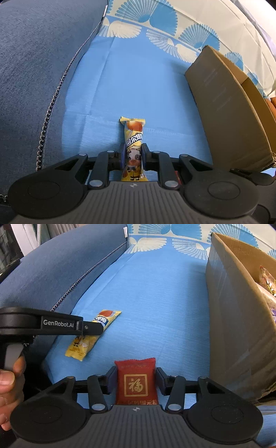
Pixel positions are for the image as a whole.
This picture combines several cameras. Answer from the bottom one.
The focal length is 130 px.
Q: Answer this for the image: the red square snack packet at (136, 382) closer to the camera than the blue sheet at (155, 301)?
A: Yes.
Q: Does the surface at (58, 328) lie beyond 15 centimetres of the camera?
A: No.
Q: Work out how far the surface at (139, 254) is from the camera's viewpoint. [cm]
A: It's about 39.8 centimetres away.
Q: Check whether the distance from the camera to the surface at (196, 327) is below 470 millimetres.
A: Yes.
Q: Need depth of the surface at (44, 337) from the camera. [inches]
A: Maybe 7.9 inches.
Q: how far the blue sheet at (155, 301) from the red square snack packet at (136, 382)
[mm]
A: I'd say 181 millimetres.
